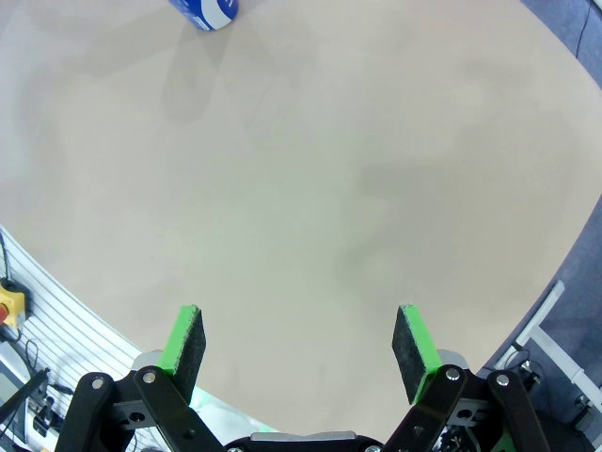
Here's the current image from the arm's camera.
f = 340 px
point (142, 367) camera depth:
8.9 cm
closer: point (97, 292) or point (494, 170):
point (494, 170)
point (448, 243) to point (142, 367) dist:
31.2 cm
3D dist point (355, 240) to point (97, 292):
31.3 cm
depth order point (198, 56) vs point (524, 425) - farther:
point (198, 56)
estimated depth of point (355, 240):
33.1 cm
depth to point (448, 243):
32.7 cm
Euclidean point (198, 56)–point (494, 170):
32.3 cm
